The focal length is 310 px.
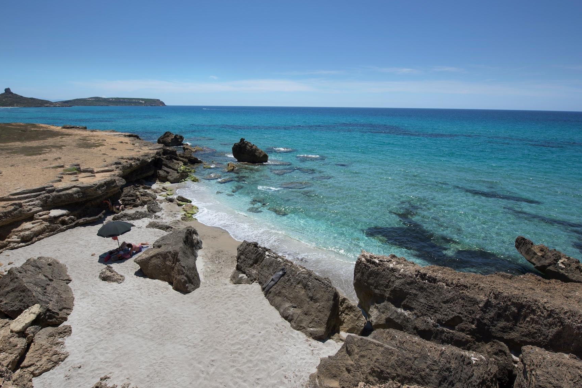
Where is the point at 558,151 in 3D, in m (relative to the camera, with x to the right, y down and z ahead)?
(38.19, -6.09, 45.65)

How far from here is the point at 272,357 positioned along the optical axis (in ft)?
25.7

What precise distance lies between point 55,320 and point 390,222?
15793 mm

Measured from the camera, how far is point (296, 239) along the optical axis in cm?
1572

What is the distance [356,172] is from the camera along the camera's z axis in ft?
100

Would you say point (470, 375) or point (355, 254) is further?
point (355, 254)

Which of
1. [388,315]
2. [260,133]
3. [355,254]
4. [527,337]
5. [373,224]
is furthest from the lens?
[260,133]

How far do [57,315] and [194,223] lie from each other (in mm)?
8850

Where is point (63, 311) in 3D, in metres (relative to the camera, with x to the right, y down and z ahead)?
(-6.61, 3.42, 8.58)

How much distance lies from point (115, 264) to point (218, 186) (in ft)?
45.8

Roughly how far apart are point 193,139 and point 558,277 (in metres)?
51.7

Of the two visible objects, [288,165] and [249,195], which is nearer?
[249,195]

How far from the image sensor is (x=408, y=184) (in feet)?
86.2

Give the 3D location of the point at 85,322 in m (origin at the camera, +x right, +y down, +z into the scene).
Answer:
(-5.88, 3.67, 8.44)

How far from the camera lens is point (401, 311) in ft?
26.9

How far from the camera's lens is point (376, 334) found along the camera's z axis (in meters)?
7.07

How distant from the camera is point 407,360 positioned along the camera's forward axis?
6054 millimetres

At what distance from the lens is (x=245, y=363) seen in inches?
297

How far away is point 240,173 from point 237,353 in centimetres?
2295

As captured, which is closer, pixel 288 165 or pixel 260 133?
pixel 288 165

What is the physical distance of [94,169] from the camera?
1916 centimetres

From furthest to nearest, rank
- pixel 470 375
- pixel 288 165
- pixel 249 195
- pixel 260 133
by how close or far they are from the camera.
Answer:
pixel 260 133
pixel 288 165
pixel 249 195
pixel 470 375

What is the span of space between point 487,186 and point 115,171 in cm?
2818
